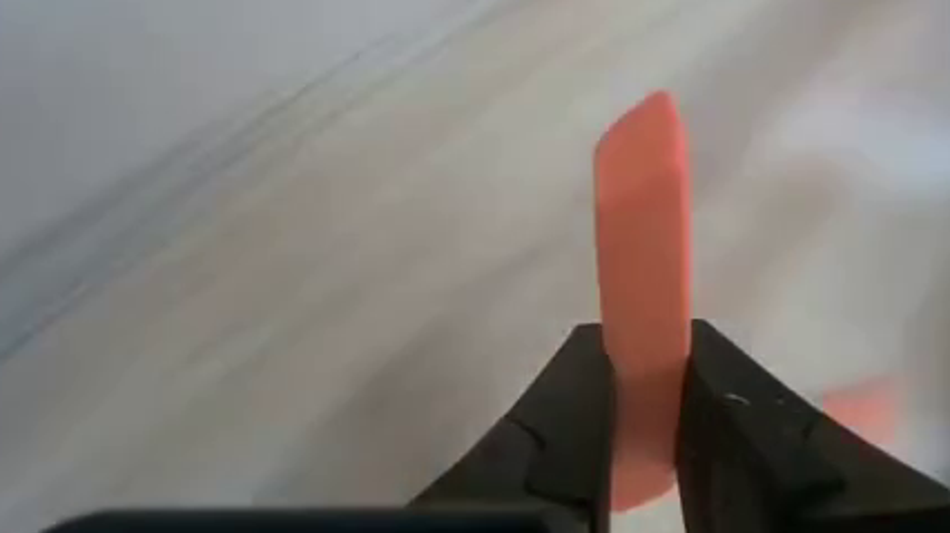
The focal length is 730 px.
the short stubby orange stick at (641, 157) estimated length: 5.5 cm
width (the short stubby orange stick at (641, 157)): 1.1 cm
